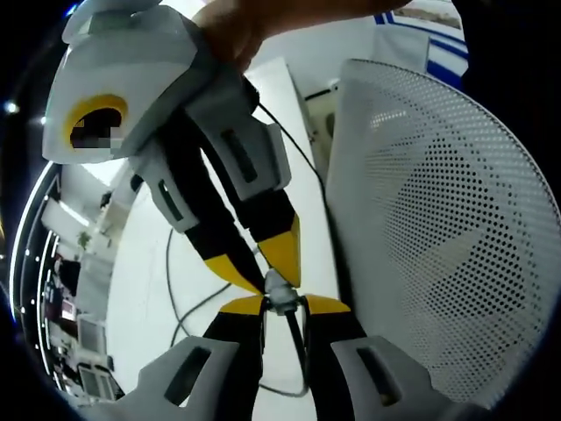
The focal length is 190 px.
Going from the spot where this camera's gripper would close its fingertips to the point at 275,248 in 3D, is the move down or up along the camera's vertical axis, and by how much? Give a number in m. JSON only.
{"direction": "up", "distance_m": 0.040}

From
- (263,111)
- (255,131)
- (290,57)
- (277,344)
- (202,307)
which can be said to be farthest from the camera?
(290,57)

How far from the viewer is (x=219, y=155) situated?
76 millimetres

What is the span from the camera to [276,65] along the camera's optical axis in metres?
1.078

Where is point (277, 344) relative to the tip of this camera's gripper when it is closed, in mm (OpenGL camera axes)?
(-13, -142, -117)

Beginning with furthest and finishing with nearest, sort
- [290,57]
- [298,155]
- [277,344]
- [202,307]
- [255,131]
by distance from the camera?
1. [290,57]
2. [298,155]
3. [202,307]
4. [277,344]
5. [255,131]

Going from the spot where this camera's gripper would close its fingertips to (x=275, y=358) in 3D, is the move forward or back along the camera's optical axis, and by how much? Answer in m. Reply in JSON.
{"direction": "forward", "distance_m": 0.104}

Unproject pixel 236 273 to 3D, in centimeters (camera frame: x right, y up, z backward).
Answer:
(-2.8, -3.6, -10.5)

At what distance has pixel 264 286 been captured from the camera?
11.5cm

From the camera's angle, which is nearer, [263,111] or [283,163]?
[283,163]

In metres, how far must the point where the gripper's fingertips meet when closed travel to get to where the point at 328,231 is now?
0.193

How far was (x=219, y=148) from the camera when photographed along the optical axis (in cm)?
7.4

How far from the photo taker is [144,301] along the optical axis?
425 millimetres

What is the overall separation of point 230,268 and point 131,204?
1.657 m

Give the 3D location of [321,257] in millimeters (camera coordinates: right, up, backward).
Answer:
(58, -69, -277)

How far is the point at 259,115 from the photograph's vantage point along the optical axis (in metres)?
0.634

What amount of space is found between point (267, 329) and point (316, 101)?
2.038m

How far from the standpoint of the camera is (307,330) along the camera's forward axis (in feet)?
0.249

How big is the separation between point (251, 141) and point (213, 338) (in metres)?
0.081

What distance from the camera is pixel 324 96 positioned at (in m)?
1.715

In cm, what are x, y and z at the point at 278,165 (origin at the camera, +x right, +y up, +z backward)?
(-0.2, 2.0, -7.8)

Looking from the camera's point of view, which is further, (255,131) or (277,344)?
(277,344)

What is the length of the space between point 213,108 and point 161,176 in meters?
0.049

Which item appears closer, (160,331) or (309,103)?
(160,331)

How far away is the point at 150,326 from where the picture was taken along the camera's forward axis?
0.362m

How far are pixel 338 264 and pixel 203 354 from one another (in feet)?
0.843

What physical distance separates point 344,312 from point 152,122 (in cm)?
13.1
